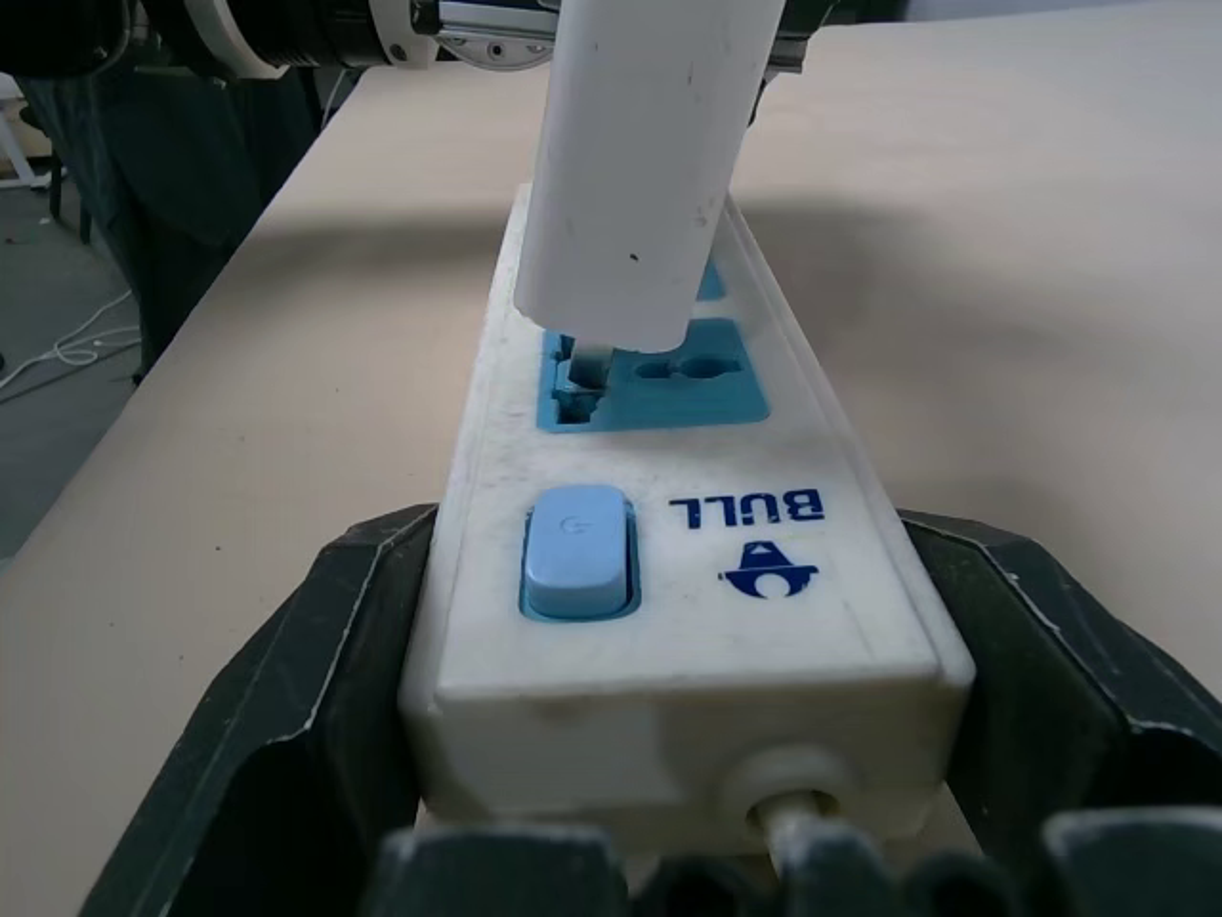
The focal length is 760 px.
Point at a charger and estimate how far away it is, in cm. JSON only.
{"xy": [642, 163], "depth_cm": 7.4}
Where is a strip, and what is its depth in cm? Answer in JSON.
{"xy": [676, 572], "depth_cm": 7.7}
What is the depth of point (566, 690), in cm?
6.7
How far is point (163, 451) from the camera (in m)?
0.17
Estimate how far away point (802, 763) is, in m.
0.07
